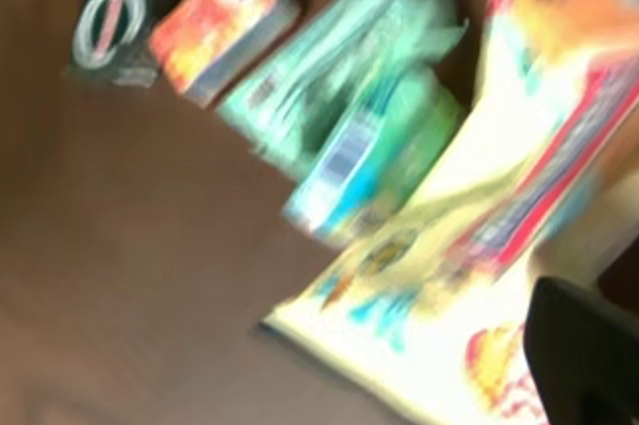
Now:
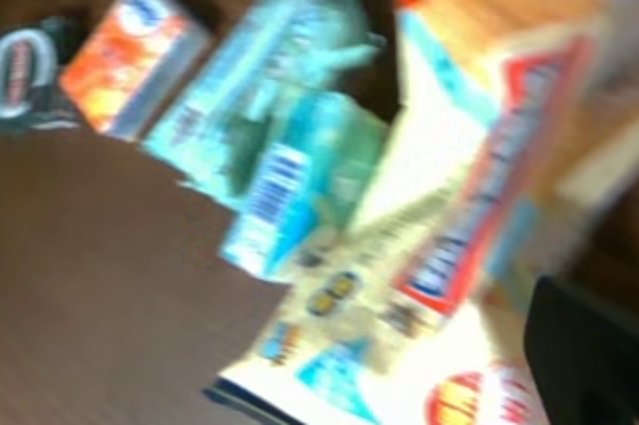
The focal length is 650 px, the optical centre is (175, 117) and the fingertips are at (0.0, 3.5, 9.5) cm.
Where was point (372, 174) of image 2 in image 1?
[437, 156]
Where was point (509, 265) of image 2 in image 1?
[557, 245]
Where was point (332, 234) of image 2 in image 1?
[392, 206]
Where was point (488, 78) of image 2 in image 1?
[565, 71]
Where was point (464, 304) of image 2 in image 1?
[514, 267]
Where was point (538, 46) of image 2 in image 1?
[618, 46]
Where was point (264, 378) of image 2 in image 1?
[312, 317]
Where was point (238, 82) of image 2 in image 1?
[321, 57]
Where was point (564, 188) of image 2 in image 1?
[623, 185]
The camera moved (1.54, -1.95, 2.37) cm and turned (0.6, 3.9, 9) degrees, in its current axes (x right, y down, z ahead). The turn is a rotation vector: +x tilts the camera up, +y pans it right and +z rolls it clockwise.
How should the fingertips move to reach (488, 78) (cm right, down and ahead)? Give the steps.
In image 1: (565, 71)
Lens distortion: small
Without the rotation = (565, 71) rotated by (-0.6, -3.9, -9) degrees = (496, 25)
Disparity in y = 25 - 78 = -53 px
Pixels from centre = 25 - 117 = -92 px
Depth = (focal length * move down - pixels from centre * move ahead) / disparity = (650 * (-1.95) - (-92) * 2.37) / (-53) = (-1267.5 - (-218.04)) / (-53) = -1049.46 / (-53) = 19.8 cm
Right of the camera = (x - centre x) * depth / focal length = (488 - 175) * 19.8 / 650 = 9.5 cm
Down from the camera = (y - centre y) * depth / focal length = (78 - 117) * 19.8 / 650 = -1.2 cm
From the fingertips = (right, down, depth) - fingertips = (9.5, -1.2, 19.8) - (0.0, 3.5, 9.5) = (9.5, -4.7, 10.3) cm
Between the fingers? no
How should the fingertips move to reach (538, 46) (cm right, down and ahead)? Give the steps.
In image 1: (618, 46)
Lens distortion: small
Without the rotation = (618, 46) rotated by (-0.6, -3.9, -9) degrees = (540, -6)
Disparity in y = -6 - 46 = -52 px
Pixels from centre = -6 - 117 = -123 px
Depth = (focal length * move down - pixels from centre * move ahead) / disparity = (650 * (-1.95) - (-123) * 2.37) / (-52) = (-1267.5 - (-291.51)) / (-52) = -975.99 / (-52) = 18.8 cm
Right of the camera = (x - centre x) * depth / focal length = (538 - 175) * 18.8 / 650 = 10.5 cm
Down from the camera = (y - centre y) * depth / focal length = (46 - 117) * 18.8 / 650 = -2.1 cm
From the fingertips = (right, down, depth) - fingertips = (10.5, -2.1, 18.8) - (0.0, 3.5, 9.5) = (10.5, -5.6, 9.3) cm
Between the fingers? no
